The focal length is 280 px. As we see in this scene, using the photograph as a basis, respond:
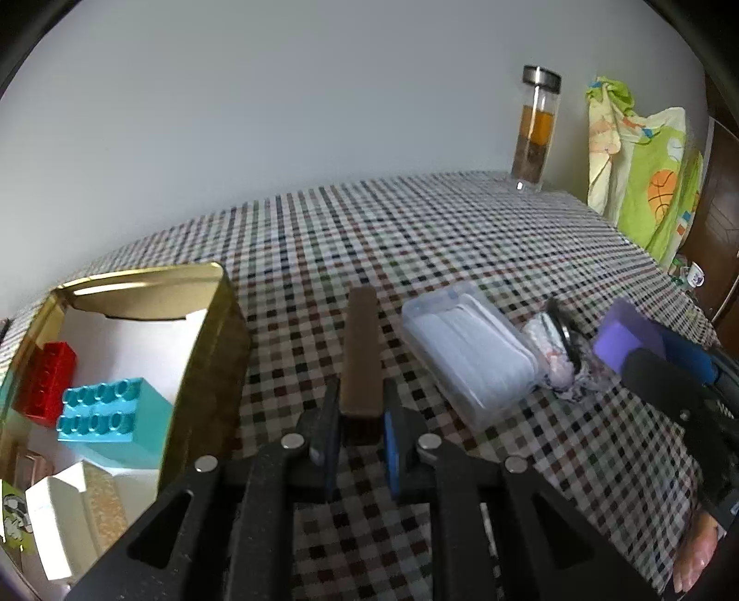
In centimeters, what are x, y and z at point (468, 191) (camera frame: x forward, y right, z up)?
(33.5, 14.4, 16.6)

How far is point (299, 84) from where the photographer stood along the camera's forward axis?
0.236 m

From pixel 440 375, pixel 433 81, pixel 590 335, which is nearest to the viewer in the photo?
pixel 440 375

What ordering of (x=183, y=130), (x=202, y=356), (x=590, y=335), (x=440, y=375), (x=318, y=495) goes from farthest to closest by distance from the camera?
1. (x=183, y=130)
2. (x=590, y=335)
3. (x=440, y=375)
4. (x=202, y=356)
5. (x=318, y=495)

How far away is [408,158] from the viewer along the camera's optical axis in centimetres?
35.0

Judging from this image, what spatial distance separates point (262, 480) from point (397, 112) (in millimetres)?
394

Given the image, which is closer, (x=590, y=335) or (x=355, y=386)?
(x=355, y=386)

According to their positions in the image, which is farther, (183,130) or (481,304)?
(183,130)

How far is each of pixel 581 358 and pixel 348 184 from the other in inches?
12.72

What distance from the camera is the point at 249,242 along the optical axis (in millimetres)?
243

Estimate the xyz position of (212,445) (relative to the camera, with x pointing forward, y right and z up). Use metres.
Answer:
(0.099, -0.064, -0.055)

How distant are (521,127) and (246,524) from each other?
1.675ft

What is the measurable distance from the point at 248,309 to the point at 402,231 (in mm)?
154

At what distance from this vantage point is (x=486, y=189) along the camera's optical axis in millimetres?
350

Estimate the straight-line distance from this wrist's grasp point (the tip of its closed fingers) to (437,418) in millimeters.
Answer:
42

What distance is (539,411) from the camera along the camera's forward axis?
0.129 meters

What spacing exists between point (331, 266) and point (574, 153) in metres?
0.631

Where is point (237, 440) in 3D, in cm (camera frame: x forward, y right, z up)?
(12.1, -6.2, -6.2)

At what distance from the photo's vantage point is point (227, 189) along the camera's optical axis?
0.971ft

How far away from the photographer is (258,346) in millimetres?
163

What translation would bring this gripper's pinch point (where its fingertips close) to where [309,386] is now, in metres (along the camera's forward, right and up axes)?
(0.014, -0.027, -0.003)

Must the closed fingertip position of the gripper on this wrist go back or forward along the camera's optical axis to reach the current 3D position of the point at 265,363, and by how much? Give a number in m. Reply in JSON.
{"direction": "forward", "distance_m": 0.024}

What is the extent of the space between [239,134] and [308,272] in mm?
208

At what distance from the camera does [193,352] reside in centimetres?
9.6

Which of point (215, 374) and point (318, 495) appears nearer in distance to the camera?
point (318, 495)

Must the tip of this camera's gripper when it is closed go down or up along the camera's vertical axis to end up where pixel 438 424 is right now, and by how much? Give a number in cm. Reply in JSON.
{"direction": "down", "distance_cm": 1.9}

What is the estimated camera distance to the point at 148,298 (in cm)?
14.6
